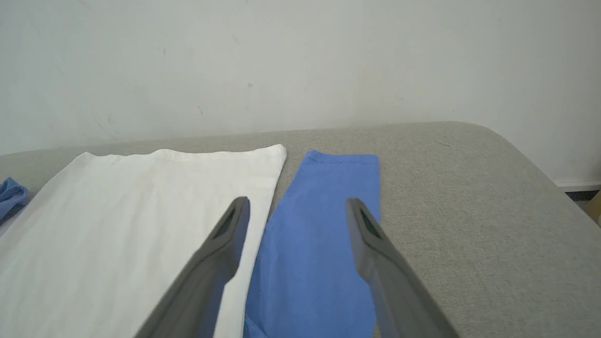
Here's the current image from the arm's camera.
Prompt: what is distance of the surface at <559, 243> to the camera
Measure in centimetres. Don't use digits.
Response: twenty-four centimetres

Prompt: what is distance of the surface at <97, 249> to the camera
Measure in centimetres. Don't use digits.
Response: twenty-six centimetres

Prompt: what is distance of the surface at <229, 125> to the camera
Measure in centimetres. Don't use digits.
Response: fifty-nine centimetres

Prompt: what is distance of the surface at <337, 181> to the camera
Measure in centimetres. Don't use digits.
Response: thirty-one centimetres

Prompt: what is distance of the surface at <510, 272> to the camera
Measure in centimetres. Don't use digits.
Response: twenty-two centimetres

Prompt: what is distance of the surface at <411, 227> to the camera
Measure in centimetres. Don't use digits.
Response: twenty-six centimetres

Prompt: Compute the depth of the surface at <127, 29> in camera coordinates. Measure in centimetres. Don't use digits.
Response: forty-six centimetres

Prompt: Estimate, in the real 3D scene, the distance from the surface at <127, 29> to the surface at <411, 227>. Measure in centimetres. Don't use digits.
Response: fifty-eight centimetres

